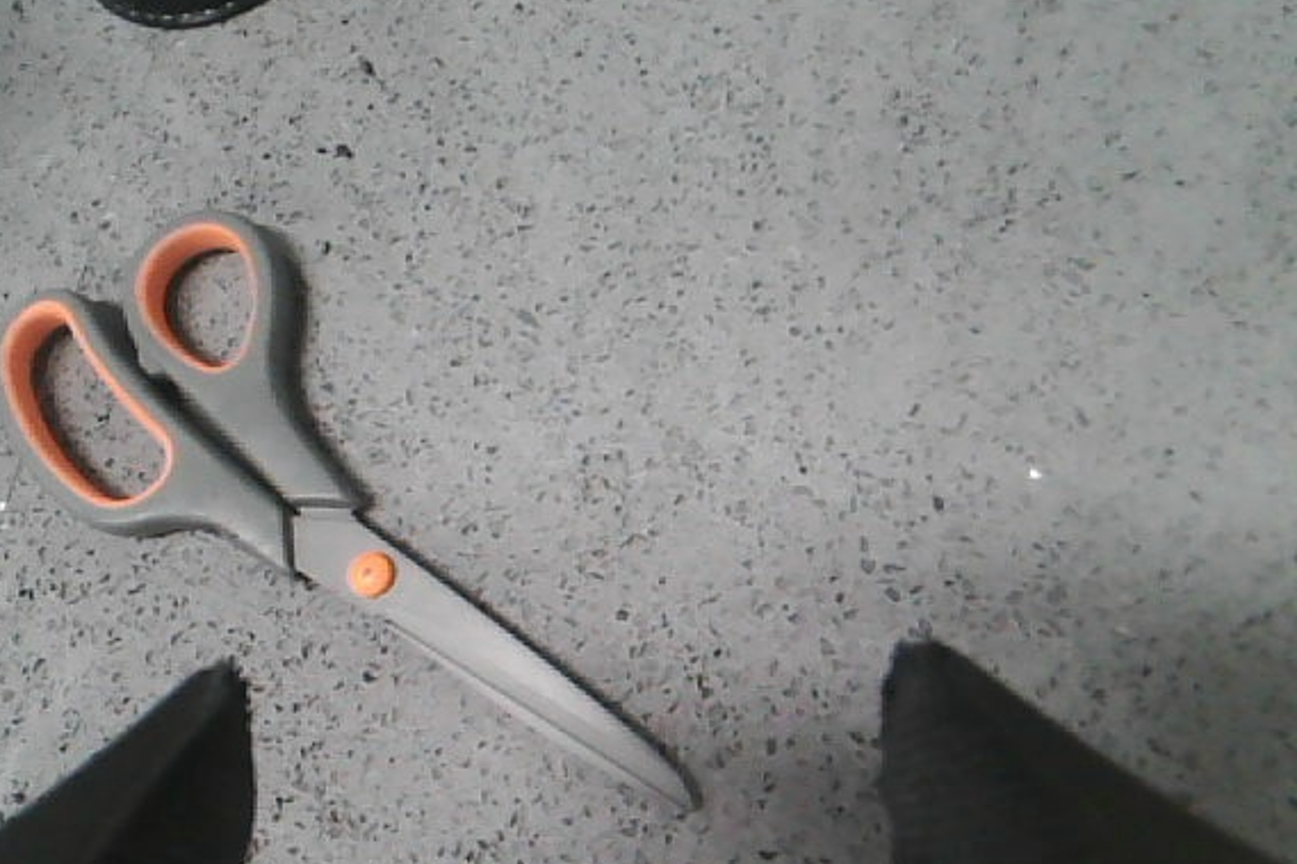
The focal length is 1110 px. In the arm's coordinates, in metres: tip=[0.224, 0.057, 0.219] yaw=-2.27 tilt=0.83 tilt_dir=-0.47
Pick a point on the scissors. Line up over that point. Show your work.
Scissors: at (251, 475)
Spot straight below the gripper: (723, 834)
Gap right in the image: about -0.098 m
Gap up in the image: about 0.081 m
Image right, in the arm's axes = (cos(yaw), sin(yaw)) = (cos(-2.27), sin(-2.27)) = (-0.644, -0.765)
Image up, in the arm's axes = (-sin(yaw), cos(yaw)) = (0.765, -0.644)
Move = gap right * image right + gap up * image up = -0.098 * (-0.644, -0.765) + 0.081 * (0.765, -0.644) = (0.125, 0.023) m
New position = tip + move = (0.224, 0.057) + (0.125, 0.023) = (0.349, 0.080) m
Distance to move = sqrt(0.125^2 + 0.023^2) = 0.127 m
Lined up before moving (within 0.02 m)? 0.127 >= 0.02, so no
